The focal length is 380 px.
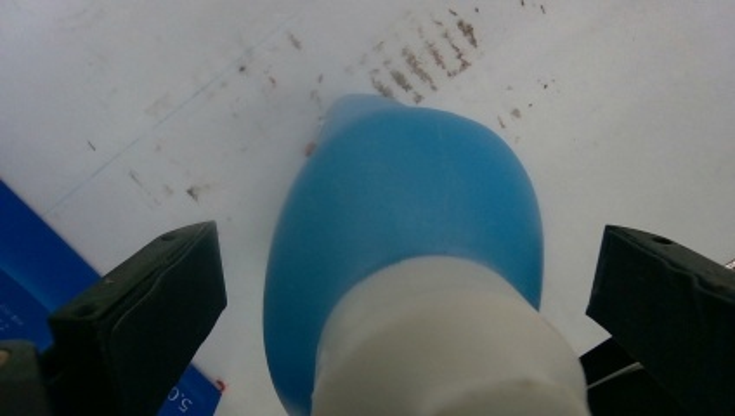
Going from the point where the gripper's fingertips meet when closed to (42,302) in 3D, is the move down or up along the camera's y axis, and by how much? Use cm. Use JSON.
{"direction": "down", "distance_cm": 3.9}

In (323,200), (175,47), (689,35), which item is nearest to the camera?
(323,200)

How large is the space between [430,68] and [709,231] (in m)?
0.226

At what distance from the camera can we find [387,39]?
0.205 m

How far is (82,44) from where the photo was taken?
0.192 meters

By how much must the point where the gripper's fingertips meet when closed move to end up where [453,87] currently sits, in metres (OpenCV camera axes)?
(0.039, -0.077, 0.102)

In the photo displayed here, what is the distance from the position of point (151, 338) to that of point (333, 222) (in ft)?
0.132

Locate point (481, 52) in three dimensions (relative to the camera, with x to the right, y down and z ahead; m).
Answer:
(0.064, -0.088, 0.211)

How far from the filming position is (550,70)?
21.7cm

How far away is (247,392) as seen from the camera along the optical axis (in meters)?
0.258

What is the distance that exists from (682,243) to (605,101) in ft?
0.392

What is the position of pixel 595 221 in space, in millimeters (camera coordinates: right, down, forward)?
(150, 8, 246)

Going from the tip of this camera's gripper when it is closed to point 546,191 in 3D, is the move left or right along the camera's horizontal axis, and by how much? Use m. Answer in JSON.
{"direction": "right", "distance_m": 0.104}

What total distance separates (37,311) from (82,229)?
0.054 m

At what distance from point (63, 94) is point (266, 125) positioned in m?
0.106

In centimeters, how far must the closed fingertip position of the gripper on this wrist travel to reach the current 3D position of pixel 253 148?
13.2

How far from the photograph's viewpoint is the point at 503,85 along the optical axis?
0.713 feet

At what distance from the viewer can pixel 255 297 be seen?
9.40 inches

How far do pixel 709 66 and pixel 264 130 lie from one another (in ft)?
0.877

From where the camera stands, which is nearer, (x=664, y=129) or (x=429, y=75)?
(x=429, y=75)

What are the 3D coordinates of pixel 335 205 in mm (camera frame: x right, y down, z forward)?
(-5, -1, 63)

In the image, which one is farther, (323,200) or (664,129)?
(664,129)

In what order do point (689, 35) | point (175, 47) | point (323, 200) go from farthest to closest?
point (689, 35) > point (175, 47) > point (323, 200)

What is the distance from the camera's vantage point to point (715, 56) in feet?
0.734

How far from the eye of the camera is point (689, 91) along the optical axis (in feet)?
0.748

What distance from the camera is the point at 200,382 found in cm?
24.3

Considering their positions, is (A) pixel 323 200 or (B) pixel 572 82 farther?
(B) pixel 572 82
